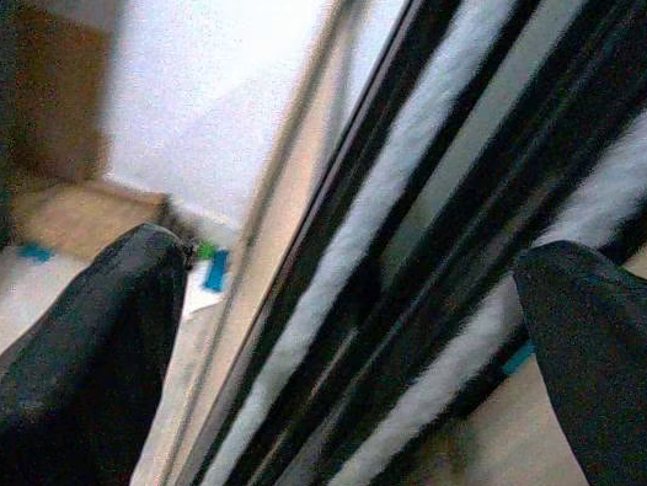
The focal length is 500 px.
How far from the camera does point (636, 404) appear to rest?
70 mm

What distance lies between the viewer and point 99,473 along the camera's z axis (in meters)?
0.065

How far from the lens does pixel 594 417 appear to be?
0.263 ft

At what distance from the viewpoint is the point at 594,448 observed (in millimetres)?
80

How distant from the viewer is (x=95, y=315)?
0.064m

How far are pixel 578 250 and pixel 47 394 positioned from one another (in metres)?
0.085

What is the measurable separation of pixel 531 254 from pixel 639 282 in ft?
0.071

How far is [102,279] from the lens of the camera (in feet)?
0.232

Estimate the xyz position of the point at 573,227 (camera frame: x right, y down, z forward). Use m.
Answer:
(0.051, -0.003, 0.103)

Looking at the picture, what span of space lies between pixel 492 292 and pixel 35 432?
0.309 ft

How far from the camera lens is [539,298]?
0.090 metres

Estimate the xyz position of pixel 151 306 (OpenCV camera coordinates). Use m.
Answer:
(-0.026, 0.010, 0.077)

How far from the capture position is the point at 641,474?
0.225ft

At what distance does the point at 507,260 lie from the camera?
11.3 cm

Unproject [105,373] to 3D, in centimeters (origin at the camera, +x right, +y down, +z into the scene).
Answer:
(-2.7, 1.6, 6.3)
